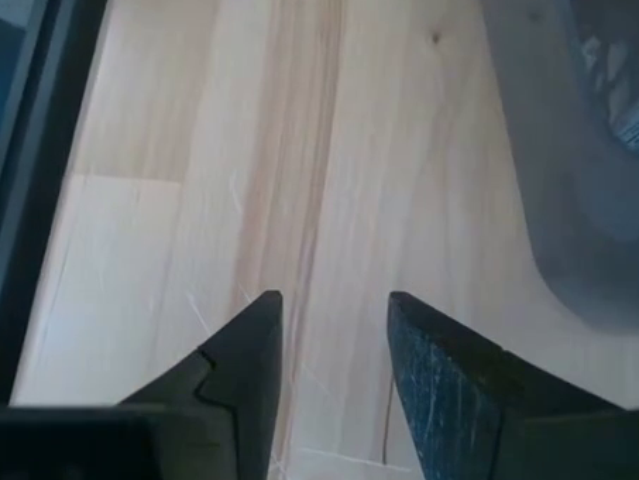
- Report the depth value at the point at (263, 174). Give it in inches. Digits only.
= 5.6
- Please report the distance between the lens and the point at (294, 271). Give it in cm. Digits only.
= 13.5
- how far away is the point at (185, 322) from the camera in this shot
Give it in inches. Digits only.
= 5.3
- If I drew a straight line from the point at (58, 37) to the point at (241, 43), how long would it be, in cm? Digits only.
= 6.9
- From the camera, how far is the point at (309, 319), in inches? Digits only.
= 5.2
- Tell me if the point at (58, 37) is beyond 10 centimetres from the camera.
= yes
